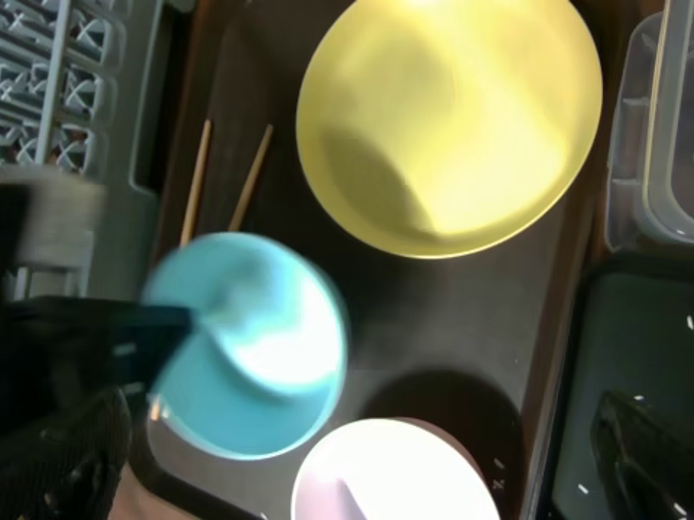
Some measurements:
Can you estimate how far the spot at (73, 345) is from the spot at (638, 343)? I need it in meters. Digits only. 0.276
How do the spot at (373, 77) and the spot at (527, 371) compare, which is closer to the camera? spot at (527, 371)
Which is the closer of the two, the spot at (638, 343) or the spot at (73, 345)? spot at (73, 345)
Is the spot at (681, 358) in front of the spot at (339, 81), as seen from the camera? Yes.
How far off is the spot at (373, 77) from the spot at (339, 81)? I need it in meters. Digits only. 0.024
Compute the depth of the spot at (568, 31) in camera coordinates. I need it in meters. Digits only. 0.261
